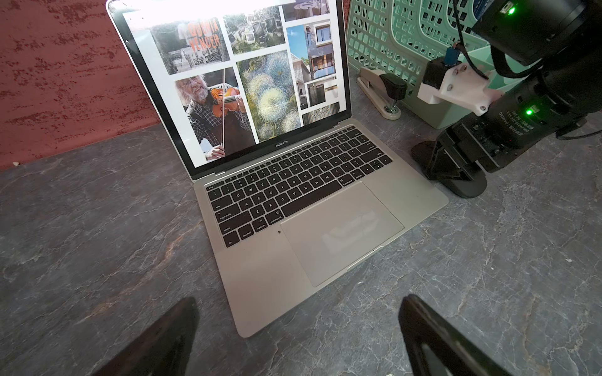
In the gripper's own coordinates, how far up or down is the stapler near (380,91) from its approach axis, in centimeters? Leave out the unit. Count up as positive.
5.6
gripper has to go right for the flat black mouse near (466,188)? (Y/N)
Y.
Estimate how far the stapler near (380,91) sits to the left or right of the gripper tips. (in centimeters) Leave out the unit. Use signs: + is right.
16.6
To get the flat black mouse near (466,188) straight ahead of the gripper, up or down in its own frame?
down
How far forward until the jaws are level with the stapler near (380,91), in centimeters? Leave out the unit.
40.1
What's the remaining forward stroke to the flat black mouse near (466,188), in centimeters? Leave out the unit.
20.5
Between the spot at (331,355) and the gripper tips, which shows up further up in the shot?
The gripper tips.
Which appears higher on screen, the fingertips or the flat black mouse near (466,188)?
The flat black mouse near (466,188).
